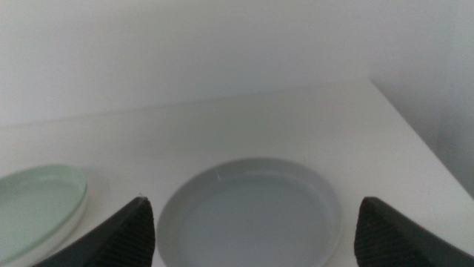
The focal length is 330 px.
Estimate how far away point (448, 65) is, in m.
0.611
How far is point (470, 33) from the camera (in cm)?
53.4
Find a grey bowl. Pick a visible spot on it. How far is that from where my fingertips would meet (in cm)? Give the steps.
Where the fingertips would meet: at (252, 225), depth ≈ 11.9 cm
Grey bowl: at (252, 216), depth ≈ 35.1 cm
Forward = object depth - fingertip depth = 35.1 - 11.9 = 23.2 cm
Right of the fingertips ≈ 1.4 cm
Down from the fingertips ≈ 5.3 cm
Total distance = √(forward² + right² + down²) = √(23.2² + 1.4² + 5.3²) = 23.8 cm
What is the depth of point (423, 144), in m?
0.424
